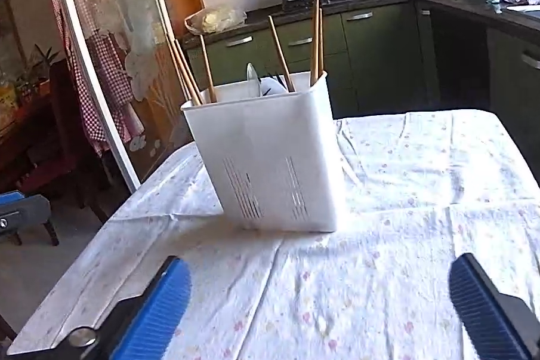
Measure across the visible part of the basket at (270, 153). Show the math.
Physical span: about 14.1 cm
Edge pixels: (206, 169), (338, 148)
Apparent span = sqrt((338 - 206)^2 + (169 - 148)^2) = 134 px
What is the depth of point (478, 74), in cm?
115.2
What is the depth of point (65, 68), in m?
1.433
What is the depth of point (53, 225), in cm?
199.6
